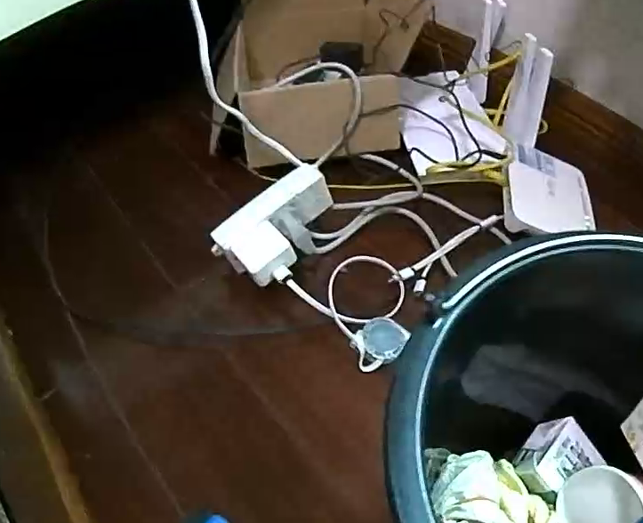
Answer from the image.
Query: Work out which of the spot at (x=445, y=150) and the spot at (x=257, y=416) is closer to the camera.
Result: spot at (x=257, y=416)
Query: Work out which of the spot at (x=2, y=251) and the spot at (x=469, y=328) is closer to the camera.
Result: spot at (x=469, y=328)
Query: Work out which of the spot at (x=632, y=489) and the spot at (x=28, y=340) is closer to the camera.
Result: spot at (x=632, y=489)
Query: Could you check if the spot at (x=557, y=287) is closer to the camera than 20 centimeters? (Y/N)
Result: N.
